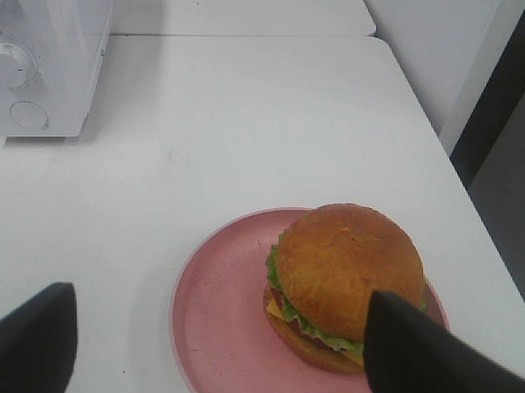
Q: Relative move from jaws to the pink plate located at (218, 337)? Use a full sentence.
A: The arm brings its fingertips to the pink plate located at (218, 337) by translating the gripper 0.2 centimetres to the left, 16.4 centimetres down and 20.9 centimetres forward.
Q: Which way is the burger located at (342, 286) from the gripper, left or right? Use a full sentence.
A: Aligning the TCP with the burger located at (342, 286) requires a shift to the right.
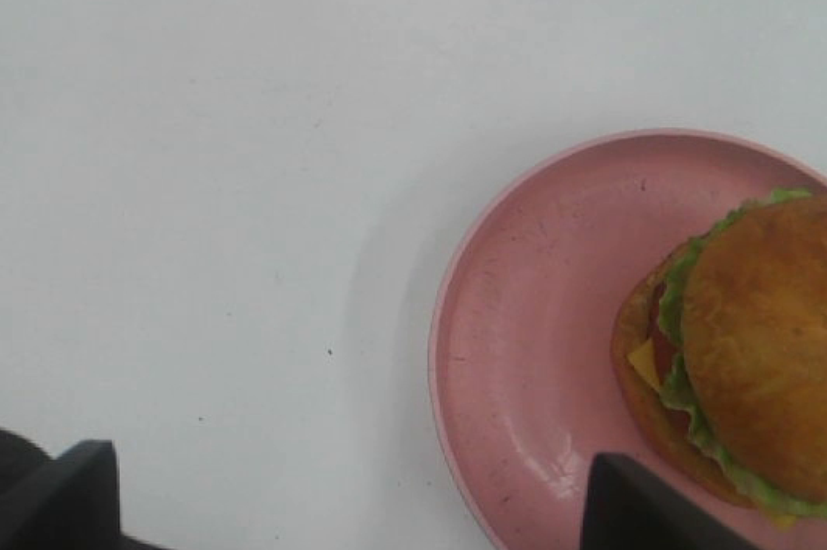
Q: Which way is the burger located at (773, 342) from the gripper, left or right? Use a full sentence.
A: Aligning the TCP with the burger located at (773, 342) requires a shift to the right.
